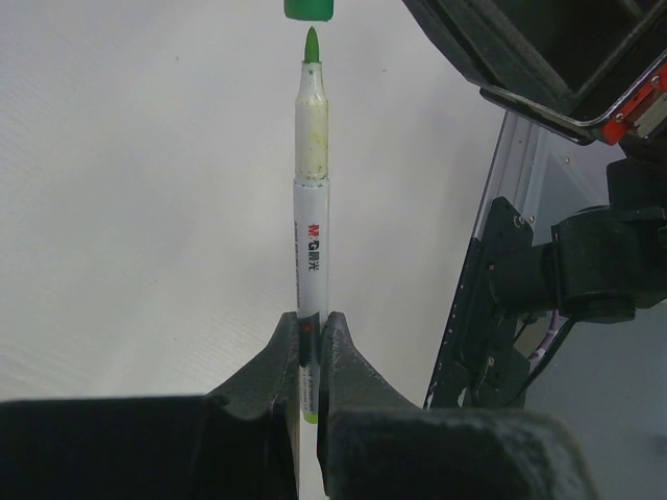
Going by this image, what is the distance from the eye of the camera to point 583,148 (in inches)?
23.38

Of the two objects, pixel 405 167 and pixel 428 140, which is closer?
pixel 405 167

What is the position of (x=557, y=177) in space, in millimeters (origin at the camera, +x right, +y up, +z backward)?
(305, 106, -561)

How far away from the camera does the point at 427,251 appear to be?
1.225ft

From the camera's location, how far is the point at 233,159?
0.27 meters

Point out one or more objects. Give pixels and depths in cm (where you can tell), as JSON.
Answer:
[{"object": "green pen cap", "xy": [311, 9]}, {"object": "silver-grey pen", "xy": [312, 198], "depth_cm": 10.7}]

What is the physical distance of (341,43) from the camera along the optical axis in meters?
0.36

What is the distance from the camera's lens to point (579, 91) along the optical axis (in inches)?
3.70

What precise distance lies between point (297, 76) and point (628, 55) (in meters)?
0.27

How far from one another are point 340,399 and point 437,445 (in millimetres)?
48

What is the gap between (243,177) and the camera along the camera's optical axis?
0.27 meters

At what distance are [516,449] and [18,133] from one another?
0.841 feet

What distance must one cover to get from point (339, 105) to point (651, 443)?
662mm

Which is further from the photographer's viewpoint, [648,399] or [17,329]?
[648,399]

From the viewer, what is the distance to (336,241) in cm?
31.1

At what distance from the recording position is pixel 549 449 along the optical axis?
0.03 metres

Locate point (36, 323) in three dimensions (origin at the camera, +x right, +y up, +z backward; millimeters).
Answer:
(-144, -33, -191)

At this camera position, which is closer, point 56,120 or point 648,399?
point 56,120
